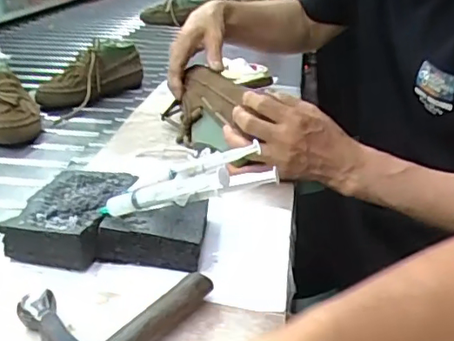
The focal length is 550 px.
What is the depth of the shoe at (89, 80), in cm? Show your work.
Edges: (34, 99), (138, 52)
Actual size across the line of sight ≈ 22.6 cm
Size in pixels = √((138 − 34)² + (99 − 52)²) = 114 px
Depth = focal length × actual size ÷ size in pixels = 550 × 22.6 ÷ 114 = 109.0 cm
